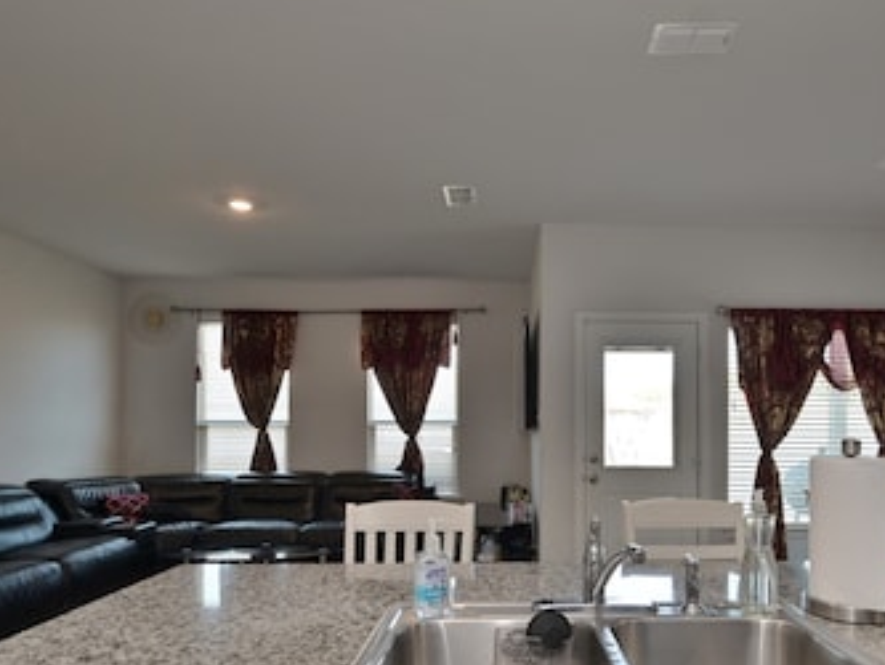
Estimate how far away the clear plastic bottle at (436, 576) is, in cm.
140.0
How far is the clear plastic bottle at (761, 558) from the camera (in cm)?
141.6
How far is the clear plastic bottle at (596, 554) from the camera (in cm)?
151.1
